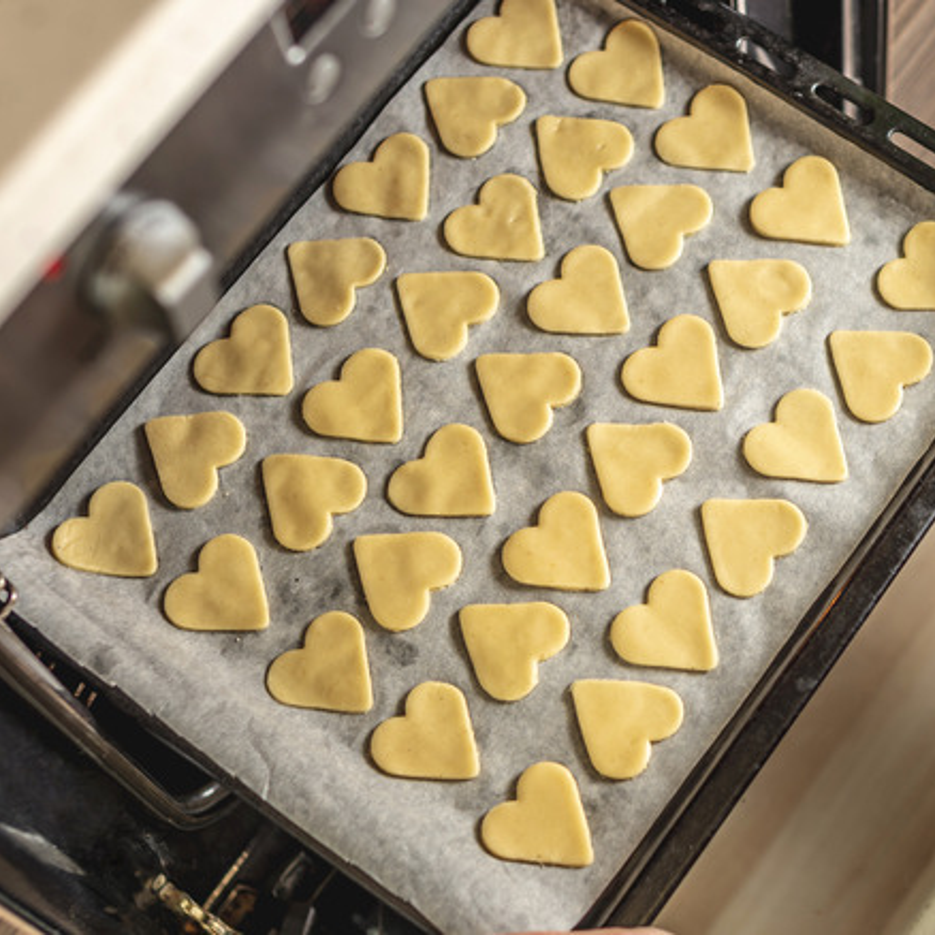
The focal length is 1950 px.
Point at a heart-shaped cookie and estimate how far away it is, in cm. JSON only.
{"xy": [428, 737], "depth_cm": 96.0}
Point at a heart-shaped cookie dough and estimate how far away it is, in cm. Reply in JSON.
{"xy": [624, 722], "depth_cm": 96.1}
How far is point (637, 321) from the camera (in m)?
1.046
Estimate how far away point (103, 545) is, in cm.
99.0
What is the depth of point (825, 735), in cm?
120.9
